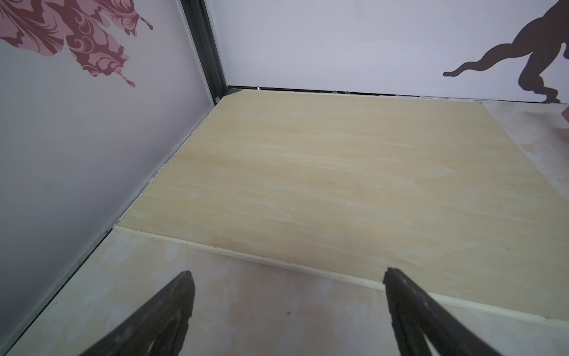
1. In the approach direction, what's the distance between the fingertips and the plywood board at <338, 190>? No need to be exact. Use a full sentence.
Counting only the direction the gripper points, the plywood board at <338, 190> is ahead of the jaw tips by 0.13 m.
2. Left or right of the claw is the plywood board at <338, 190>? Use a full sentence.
With the gripper as reference, the plywood board at <338, 190> sits to the right.
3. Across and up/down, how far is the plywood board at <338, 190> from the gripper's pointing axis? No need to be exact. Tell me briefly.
Move 0.06 m to the right and 0.03 m down.
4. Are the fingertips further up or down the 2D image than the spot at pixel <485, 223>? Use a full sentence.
In the 2D image, the fingertips appear further down.
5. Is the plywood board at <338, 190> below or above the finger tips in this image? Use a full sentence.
The plywood board at <338, 190> appears above the finger tips in the image.
